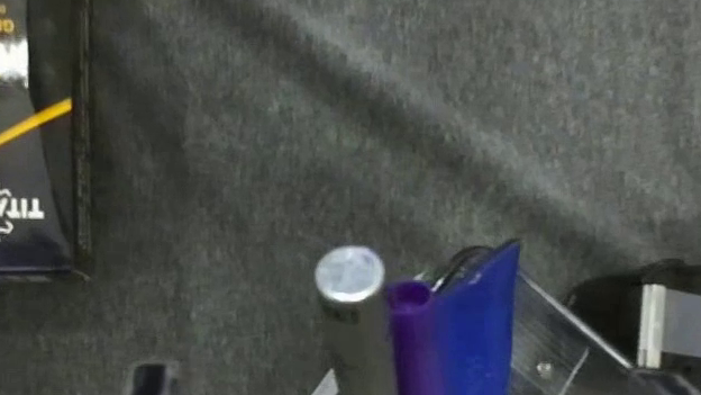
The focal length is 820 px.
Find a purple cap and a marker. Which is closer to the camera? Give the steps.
Purple cap: pixel (408, 295), depth ~ 20.7 cm
Marker: pixel (347, 269), depth ~ 16.5 cm
Compare the depths: 16.5 < 20.7
Answer: marker
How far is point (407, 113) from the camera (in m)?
0.310
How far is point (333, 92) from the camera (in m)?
0.307
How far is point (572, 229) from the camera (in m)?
0.318
